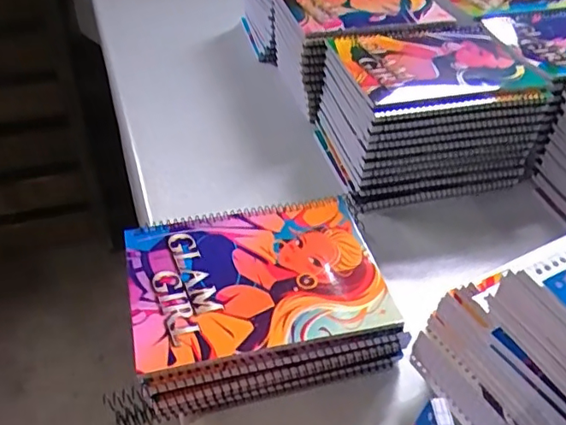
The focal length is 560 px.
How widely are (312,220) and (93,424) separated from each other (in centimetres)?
94.1

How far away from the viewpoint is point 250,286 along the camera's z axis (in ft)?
1.44

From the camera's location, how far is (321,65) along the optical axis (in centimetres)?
65.7

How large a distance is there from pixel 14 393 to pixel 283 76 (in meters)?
0.96

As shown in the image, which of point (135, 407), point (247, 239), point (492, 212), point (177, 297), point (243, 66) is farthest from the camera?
point (243, 66)

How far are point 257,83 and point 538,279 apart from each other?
63.3 cm

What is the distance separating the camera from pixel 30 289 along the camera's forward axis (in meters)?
1.49

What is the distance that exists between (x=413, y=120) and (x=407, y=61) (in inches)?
3.60

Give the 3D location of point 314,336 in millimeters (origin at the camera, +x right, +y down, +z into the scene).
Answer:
(23, 90, 410)

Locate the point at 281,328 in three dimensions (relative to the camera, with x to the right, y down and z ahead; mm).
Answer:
(-1, 85, 412)

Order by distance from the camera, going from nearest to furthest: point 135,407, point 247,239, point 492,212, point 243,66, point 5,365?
point 135,407 → point 247,239 → point 492,212 → point 243,66 → point 5,365

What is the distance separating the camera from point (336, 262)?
464 millimetres

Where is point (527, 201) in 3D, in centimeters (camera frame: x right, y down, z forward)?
(26.5, -1.2, 60.9)

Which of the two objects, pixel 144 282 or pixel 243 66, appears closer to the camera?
pixel 144 282

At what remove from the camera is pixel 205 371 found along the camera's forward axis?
0.39 meters

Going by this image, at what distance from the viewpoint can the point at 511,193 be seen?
2.035ft

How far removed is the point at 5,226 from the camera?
1494 mm

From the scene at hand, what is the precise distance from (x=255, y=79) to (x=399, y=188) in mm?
348

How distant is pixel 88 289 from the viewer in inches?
57.63

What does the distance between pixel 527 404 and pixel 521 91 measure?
0.33 metres

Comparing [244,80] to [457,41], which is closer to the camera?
[457,41]

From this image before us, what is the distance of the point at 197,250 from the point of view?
0.47 metres

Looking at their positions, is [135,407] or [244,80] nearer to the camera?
[135,407]
